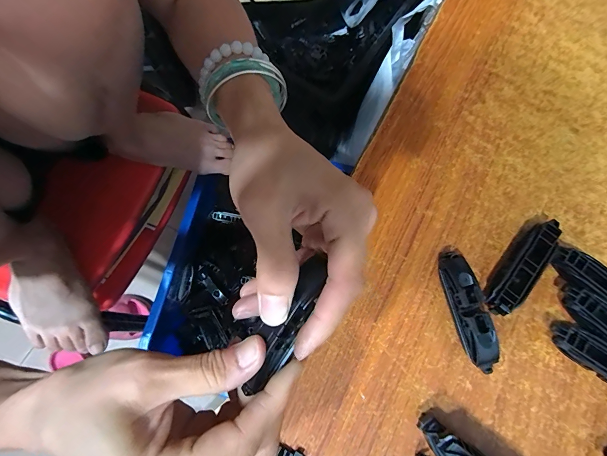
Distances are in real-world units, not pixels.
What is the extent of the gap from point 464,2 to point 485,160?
0.518 feet

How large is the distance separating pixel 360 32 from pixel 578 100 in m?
0.542

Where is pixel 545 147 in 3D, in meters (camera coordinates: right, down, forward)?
(0.199, -0.066, 0.262)

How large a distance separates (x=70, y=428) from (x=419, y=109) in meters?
0.297

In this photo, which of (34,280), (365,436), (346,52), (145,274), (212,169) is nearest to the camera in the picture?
(365,436)

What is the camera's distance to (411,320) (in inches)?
8.89

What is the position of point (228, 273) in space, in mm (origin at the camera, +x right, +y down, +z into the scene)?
(-132, 80, 556)

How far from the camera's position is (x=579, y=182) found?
0.255 meters

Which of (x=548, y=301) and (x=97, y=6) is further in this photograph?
(x=548, y=301)

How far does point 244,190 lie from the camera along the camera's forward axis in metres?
0.143

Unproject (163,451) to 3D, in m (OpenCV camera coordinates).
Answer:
(-0.055, 0.087, 0.125)

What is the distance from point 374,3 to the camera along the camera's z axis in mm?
677

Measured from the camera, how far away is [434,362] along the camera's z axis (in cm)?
21.9

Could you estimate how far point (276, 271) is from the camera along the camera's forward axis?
0.141 meters

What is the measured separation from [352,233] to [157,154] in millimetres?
374

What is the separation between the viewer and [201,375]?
14.1cm

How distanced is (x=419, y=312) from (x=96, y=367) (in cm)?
19.5

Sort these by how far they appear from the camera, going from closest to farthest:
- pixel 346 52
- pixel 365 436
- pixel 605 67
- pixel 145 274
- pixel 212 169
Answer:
pixel 365 436
pixel 605 67
pixel 212 169
pixel 346 52
pixel 145 274

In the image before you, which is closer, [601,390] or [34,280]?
[601,390]

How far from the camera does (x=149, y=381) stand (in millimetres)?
136

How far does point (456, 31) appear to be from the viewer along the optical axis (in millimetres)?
287

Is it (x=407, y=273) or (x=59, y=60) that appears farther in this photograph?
(x=407, y=273)

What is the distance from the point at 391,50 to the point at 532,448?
0.661 meters
